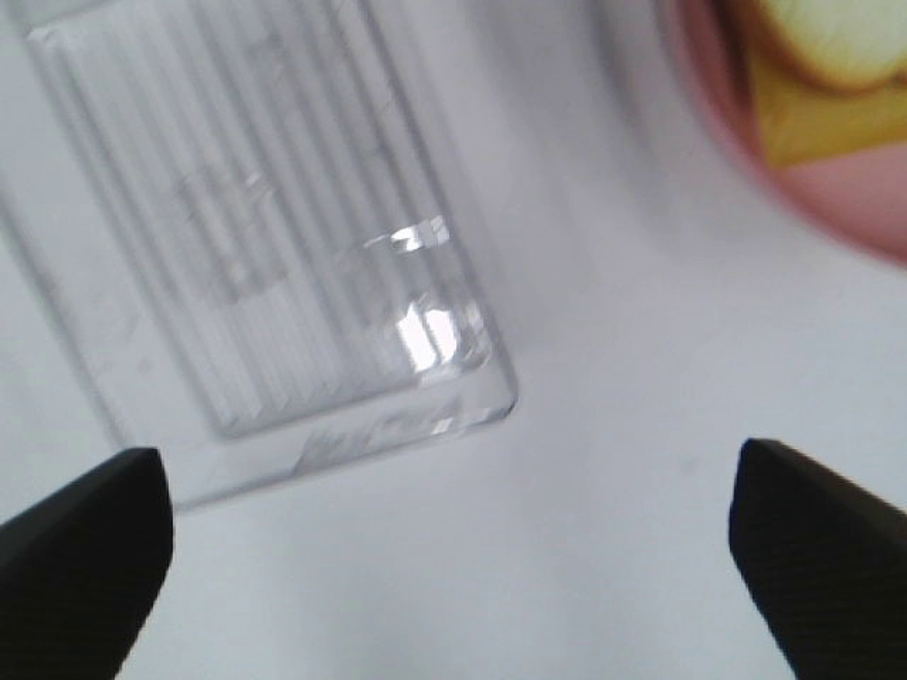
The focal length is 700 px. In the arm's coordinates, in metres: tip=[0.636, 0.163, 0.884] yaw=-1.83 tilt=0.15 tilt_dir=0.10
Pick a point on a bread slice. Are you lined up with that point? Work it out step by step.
Bread slice: at (845, 46)
Going straight down, the gripper lands at: (464, 306)
Error right in the picture ≈ 0.116 m
Error up in the picture ≈ 0.092 m
Picture right, in the arm's axes = (cos(yaw), sin(yaw)) = (cos(-1.83), sin(-1.83)) = (-0.256, -0.967)
Picture up, in the arm's axes = (-sin(yaw), cos(yaw)) = (0.967, -0.256)
Move = error right * picture right + error up * picture up = 0.116 * (-0.256, -0.967) + 0.092 * (0.967, -0.256) = (0.059, -0.136) m
New position = tip + move = (0.636, 0.163) + (0.059, -0.136) = (0.695, 0.027) m
Distance to move = sqrt(0.059^2 + (-0.136)^2) = 0.148 m
Lined up (within 0.02 m)? 0.148 >= 0.02, so no
